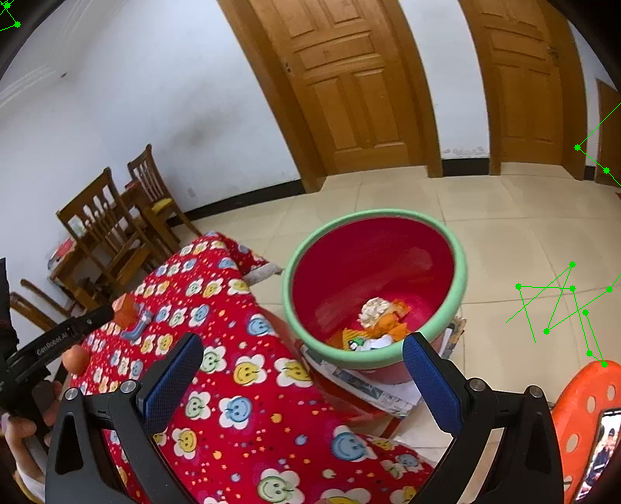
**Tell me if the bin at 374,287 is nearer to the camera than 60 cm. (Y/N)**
Y

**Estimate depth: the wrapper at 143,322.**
33.4 cm

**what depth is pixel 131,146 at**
172.0 cm

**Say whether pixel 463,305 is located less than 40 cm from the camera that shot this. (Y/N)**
N

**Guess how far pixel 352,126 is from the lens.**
145.7 cm

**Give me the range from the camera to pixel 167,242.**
144.5 cm

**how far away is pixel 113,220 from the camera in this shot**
99.3 cm

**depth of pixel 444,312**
20.4 cm

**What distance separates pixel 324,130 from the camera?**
153.8 cm

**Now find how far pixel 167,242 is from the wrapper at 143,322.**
132.2 cm

